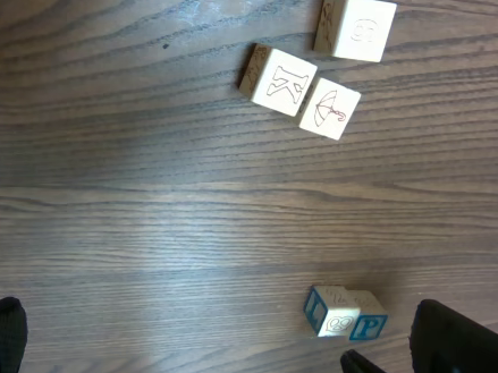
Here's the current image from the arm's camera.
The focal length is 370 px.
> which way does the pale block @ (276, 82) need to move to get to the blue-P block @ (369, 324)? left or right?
Right.
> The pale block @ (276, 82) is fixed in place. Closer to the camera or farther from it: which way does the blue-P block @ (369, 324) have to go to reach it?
Closer.
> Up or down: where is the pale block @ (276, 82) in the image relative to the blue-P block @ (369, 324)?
Up.
